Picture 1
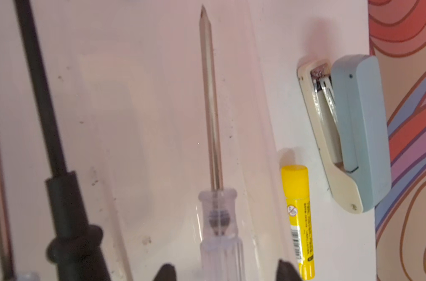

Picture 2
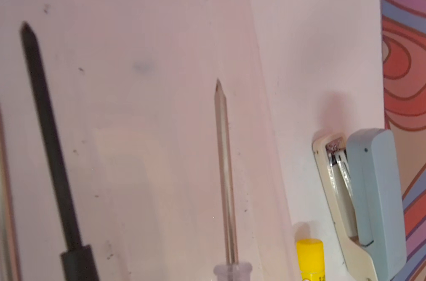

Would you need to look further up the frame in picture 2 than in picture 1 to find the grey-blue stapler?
No

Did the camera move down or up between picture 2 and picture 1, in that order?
Down

